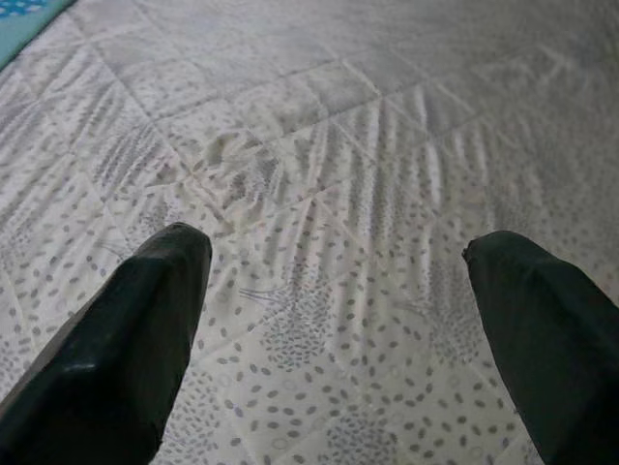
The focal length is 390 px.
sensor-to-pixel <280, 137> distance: 0.505m.
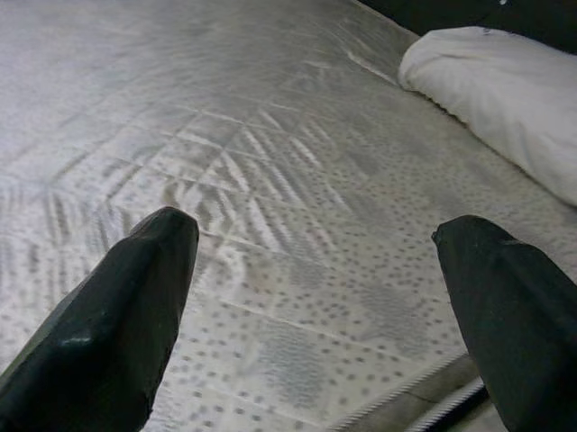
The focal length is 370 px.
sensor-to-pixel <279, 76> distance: 0.939m.
